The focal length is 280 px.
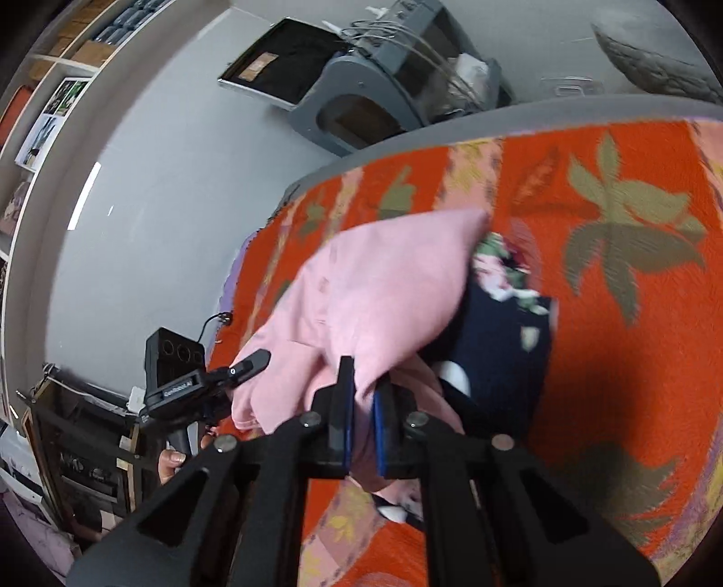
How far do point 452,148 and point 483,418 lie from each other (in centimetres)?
22.2

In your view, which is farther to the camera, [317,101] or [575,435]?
[317,101]

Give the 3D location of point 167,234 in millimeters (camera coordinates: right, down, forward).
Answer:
(-658, -199, 750)

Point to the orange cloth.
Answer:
(633, 316)

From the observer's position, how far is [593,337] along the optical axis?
0.097 metres

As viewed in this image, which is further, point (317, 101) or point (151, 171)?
point (151, 171)

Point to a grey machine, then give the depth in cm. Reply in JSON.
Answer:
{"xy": [374, 90], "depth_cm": 43.9}

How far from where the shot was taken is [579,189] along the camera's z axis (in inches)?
4.65

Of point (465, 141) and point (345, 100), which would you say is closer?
point (465, 141)

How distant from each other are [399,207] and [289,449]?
0.755 feet

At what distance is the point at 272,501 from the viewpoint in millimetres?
47

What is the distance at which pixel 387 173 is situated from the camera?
29.8cm

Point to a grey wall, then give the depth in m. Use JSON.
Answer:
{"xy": [171, 216], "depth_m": 0.748}

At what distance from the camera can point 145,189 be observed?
672 millimetres

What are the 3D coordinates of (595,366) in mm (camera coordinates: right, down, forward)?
(108, 34, 91)

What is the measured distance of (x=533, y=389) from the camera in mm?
112

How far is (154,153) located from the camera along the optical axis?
2.162 feet

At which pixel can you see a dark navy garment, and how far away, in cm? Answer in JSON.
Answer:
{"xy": [502, 352], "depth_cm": 12.7}

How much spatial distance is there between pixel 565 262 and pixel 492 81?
33.03 inches

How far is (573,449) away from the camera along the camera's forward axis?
0.084 meters

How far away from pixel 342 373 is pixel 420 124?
55.5cm
